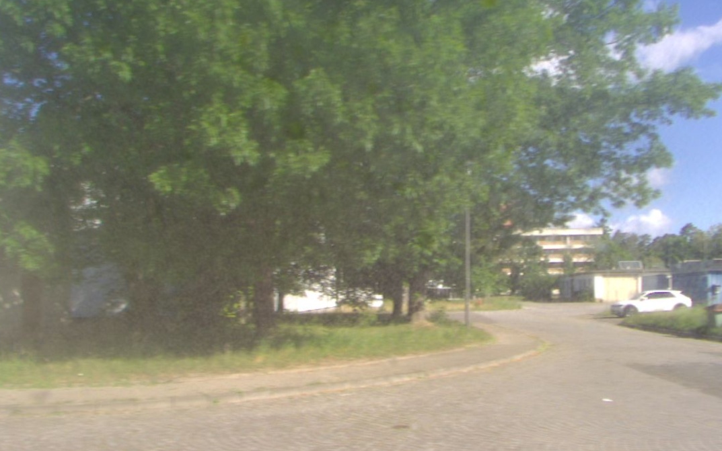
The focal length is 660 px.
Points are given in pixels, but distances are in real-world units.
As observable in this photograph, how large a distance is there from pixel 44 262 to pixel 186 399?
10.3ft

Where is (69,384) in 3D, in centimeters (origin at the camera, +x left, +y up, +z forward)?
(468, -246, 1048)

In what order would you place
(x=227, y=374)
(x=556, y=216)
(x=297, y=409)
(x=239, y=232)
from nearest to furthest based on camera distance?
(x=297, y=409)
(x=227, y=374)
(x=239, y=232)
(x=556, y=216)

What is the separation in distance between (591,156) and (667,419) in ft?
61.2

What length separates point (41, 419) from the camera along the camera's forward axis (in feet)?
27.4

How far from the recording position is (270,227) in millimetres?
13524

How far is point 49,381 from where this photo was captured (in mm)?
10469

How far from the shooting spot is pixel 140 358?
12078 millimetres

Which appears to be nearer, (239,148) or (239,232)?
(239,148)

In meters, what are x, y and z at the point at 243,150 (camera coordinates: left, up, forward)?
(1.62, 0.98, 9.31)

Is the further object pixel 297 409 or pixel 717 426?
pixel 297 409

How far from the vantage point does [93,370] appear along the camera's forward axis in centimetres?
1114

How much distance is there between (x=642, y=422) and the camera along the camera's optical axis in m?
7.54

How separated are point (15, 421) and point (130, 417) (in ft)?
4.51

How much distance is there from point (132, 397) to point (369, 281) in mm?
17464

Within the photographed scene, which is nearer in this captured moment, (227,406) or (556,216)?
(227,406)

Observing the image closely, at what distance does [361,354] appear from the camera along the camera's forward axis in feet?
46.8

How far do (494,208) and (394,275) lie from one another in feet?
19.9

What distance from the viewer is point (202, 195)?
9.88m

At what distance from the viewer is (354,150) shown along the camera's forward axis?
1021 centimetres

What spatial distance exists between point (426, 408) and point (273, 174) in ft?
13.2

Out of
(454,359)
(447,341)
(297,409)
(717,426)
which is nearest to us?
(717,426)

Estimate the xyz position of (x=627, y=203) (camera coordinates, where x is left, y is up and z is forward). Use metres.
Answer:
(-9.81, 0.75, 24.35)
